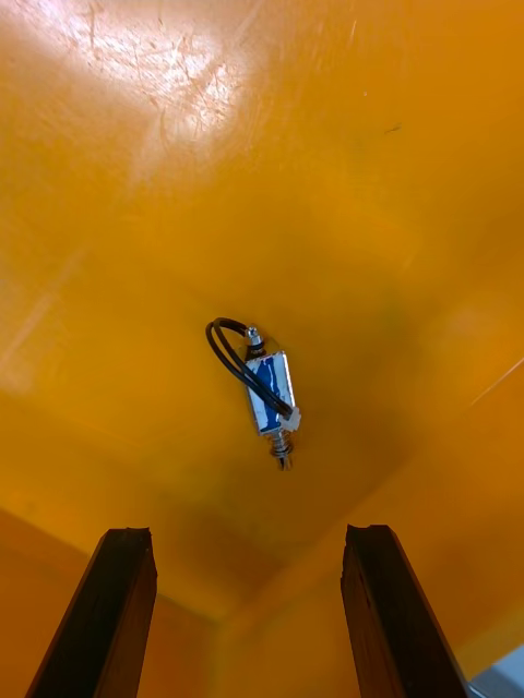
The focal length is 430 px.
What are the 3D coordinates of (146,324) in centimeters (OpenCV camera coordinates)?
(-3.7, -0.5, 15.3)

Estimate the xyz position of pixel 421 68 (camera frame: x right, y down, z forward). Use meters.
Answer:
(0.051, -0.081, 0.128)

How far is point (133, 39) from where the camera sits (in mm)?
122

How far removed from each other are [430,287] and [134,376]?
112 millimetres

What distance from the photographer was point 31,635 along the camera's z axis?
6.13 inches

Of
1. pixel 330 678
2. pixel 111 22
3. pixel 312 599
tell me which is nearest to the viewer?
pixel 111 22

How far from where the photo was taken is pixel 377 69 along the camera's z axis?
0.417 feet

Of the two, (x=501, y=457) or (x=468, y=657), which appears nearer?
(x=468, y=657)

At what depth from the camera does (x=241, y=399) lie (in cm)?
16.6

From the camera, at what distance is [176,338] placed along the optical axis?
0.156 metres

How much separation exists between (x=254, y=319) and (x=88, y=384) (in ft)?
0.220

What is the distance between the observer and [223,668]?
0.190 metres

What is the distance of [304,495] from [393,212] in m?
0.120

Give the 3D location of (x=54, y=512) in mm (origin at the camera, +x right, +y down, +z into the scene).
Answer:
(-84, 74, 182)

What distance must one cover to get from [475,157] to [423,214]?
0.023 m

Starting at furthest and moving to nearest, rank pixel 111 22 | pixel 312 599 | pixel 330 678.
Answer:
pixel 312 599
pixel 330 678
pixel 111 22

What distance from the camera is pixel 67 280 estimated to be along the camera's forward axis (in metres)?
0.146

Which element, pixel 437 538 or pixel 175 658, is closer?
pixel 437 538

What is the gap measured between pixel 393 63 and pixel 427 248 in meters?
0.058

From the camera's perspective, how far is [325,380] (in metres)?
0.164

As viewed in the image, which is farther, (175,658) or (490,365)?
(175,658)

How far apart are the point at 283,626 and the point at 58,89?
215mm

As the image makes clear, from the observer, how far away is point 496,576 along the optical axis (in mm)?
128
